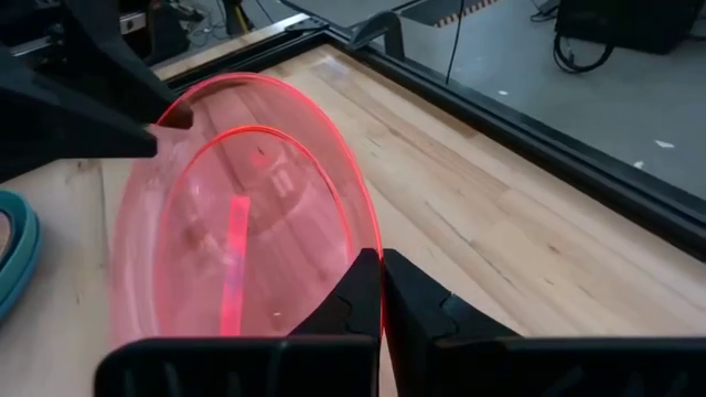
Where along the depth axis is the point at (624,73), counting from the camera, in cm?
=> around 179.6 cm
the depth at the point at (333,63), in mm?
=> around 564 mm
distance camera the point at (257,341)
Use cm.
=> around 3.5 cm
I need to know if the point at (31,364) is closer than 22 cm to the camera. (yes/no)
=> no
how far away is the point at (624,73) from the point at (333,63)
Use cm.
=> around 192.9 cm
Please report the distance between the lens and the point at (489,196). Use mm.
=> around 322 mm
